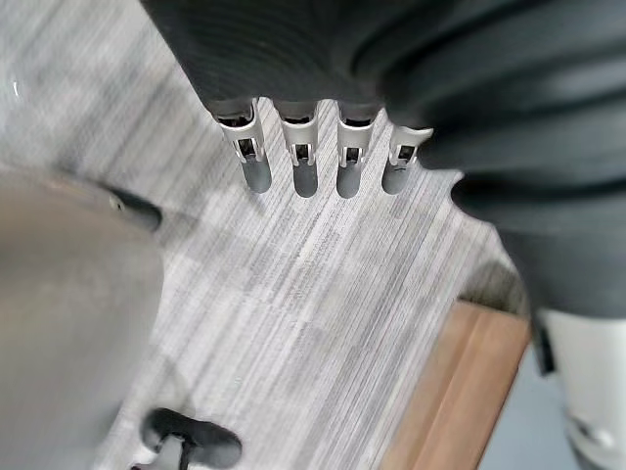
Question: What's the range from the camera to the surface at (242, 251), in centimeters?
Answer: About 55.7 centimeters.

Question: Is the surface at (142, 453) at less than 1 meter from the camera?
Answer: Yes.

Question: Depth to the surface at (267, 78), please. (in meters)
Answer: About 0.078 meters.

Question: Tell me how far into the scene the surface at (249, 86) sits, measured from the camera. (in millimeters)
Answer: About 83 millimeters.

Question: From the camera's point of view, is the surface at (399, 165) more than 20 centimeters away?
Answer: No.

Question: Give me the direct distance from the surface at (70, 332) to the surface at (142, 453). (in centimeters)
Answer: About 54.0 centimeters.

